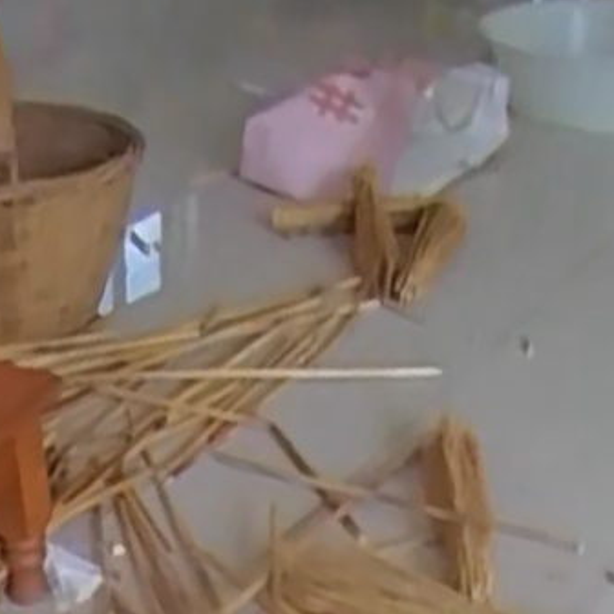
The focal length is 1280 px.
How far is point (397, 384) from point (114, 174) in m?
0.365

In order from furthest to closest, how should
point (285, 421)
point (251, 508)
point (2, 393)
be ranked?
point (285, 421) > point (251, 508) > point (2, 393)

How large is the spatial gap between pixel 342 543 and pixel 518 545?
0.521ft

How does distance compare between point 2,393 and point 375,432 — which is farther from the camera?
point 375,432

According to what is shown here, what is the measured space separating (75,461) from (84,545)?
98mm

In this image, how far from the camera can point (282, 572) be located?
109.2 centimetres

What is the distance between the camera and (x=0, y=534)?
105.7 centimetres

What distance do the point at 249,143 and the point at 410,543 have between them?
2.200 feet

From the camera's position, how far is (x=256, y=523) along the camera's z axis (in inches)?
47.70

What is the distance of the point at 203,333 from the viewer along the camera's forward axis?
4.680 feet

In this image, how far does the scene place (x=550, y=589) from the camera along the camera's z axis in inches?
44.29

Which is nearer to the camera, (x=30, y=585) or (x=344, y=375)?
(x=30, y=585)

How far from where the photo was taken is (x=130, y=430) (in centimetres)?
127.5

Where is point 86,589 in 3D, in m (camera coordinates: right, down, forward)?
(-0.191, 0.245, 1.087)

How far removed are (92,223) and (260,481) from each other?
0.341 m

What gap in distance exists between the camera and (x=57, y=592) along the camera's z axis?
1090mm

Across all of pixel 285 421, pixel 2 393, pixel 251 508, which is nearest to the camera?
pixel 2 393

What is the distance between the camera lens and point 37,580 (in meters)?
1.089

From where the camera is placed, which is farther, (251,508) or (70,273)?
(70,273)

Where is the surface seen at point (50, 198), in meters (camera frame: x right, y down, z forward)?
(-0.270, -0.114, 1.346)

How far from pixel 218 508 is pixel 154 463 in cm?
7.8

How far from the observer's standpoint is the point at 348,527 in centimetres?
116.5

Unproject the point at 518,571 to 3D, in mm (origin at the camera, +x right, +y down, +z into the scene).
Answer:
(186, 233, 1125)
